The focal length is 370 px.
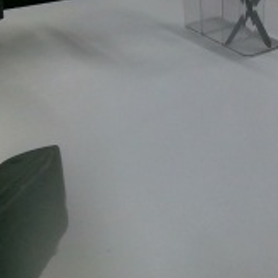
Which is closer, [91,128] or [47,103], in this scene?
[91,128]

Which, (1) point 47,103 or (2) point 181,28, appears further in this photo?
(2) point 181,28

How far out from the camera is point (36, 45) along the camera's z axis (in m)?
0.461

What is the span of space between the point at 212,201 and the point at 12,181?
162 mm

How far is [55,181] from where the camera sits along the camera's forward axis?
0.087m

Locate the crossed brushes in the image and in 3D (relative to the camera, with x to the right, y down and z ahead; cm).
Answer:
[246,2], at (10.7, -13.7, 35.5)

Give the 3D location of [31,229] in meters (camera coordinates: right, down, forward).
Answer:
(-0.021, 0.018, 0.078)

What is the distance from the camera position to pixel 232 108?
0.299 m

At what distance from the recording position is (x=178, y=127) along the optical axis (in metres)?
0.289

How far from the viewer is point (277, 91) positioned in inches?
12.28

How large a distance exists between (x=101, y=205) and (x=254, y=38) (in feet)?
0.800

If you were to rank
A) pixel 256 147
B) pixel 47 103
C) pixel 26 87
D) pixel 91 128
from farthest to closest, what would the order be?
pixel 26 87, pixel 47 103, pixel 91 128, pixel 256 147

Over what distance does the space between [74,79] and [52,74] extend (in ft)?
0.095

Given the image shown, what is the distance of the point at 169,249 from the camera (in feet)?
0.651

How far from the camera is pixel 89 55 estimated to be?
0.421m

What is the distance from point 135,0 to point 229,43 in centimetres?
23.7

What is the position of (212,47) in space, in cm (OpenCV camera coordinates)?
(8.3, -10.4, 40.8)

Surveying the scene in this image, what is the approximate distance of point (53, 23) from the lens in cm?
52.4
